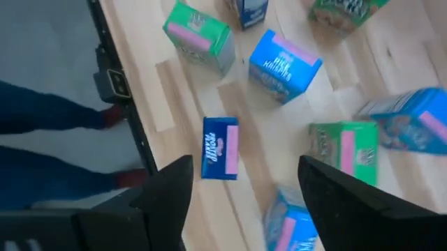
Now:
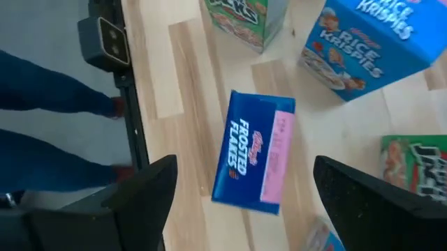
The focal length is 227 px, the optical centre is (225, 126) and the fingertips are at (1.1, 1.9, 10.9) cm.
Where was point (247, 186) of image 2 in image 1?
[218, 166]
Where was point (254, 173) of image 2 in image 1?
[221, 159]
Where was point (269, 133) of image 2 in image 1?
[226, 138]
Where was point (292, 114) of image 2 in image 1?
[237, 126]
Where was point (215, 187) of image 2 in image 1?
[202, 170]
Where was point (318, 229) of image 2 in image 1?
[276, 192]
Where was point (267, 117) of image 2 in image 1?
[223, 130]
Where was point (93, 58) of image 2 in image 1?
[108, 98]
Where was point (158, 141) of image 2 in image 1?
[160, 148]
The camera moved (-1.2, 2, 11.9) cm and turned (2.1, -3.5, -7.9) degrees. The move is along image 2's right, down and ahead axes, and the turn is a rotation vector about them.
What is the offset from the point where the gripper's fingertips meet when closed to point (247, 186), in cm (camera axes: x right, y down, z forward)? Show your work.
Match in image 1: (218, 166)
Lens distortion: small
Corrected for the turn = (218, 166) rotated by (-2.1, 3.5, 7.9) degrees = (226, 174)
Disparity in x = 226 - 247 = -21 px
Pixels from centre = 226 - 225 = 1 px
Depth = (focal length · move right - pixels from centre · move ahead) / disparity = (227 · (-1.2) - 1 · 11.9) / (-21) = (-272.4 - 11.9) / (-21) = -284.3 / (-21) = 13.5 cm
Right of the camera = (x - centre x) · depth / focal length = (247 - 225) · 13.5 / 227 = 1.3 cm
Down from the camera = (y - centre y) · depth / focal length = (186 - 126) · 13.5 / 227 = 3.6 cm
From the fingertips = (right, down, depth) - fingertips = (1.3, 3.6, 13.5) - (1.1, 1.9, 10.9) = (0.2, 1.7, 2.6) cm
Between the fingers? no
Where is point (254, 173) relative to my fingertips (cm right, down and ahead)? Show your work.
Match in image 1: (221, 159)
Lens distortion: small
Corrected for the turn = (221, 159) rotated by (-2.1, 3.5, 7.9) degrees = (230, 168)
Disparity in x = 230 - 254 = -24 px
Pixels from centre = 230 - 225 = 5 px
Depth = (focal length · move right - pixels from centre · move ahead) / disparity = (227 · (-1.2) - 5 · 11.9) / (-24) = (-272.4 - 59.5) / (-24) = -331.9 / (-24) = 13.8 cm
Right of the camera = (x - centre x) · depth / focal length = (254 - 225) · 13.8 / 227 = 1.8 cm
Down from the camera = (y - centre y) · depth / focal length = (173 - 126) · 13.8 / 227 = 2.9 cm
From the fingertips = (right, down, depth) - fingertips = (1.8, 2.9, 13.8) - (1.1, 1.9, 10.9) = (0.7, 1.0, 2.9) cm
Between the fingers? no
